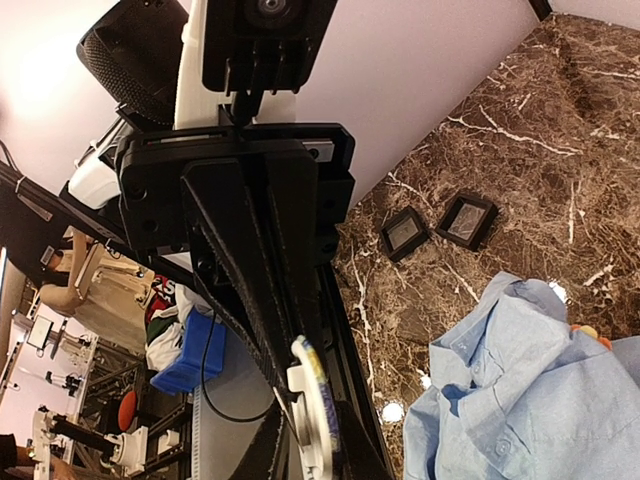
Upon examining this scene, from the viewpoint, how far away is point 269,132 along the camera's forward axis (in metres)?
0.133

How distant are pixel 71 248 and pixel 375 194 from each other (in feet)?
2.592

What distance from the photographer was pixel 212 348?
77.1 cm

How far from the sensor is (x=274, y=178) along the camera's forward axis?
11.3 cm

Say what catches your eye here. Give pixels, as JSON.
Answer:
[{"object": "brooch", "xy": [591, 333]}]

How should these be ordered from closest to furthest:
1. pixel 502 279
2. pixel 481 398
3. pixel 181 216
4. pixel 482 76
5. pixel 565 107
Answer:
pixel 181 216
pixel 481 398
pixel 502 279
pixel 565 107
pixel 482 76

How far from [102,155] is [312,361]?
0.255m

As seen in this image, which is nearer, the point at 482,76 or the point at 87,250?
the point at 482,76

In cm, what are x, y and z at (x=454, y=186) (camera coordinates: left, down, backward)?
(-22.4, -8.5, -50.0)

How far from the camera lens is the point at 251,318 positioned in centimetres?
10.0

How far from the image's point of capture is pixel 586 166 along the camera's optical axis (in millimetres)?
329

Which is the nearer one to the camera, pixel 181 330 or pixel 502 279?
pixel 502 279

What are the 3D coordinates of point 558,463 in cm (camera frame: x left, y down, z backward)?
(-16.0, 14.4, -14.8)

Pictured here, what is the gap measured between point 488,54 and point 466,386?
1.969ft

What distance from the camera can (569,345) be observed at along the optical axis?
167 mm

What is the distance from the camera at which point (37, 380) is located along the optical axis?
99.68 inches

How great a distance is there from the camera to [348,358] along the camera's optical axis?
19.77 inches

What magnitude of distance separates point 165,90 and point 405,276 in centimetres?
42.2
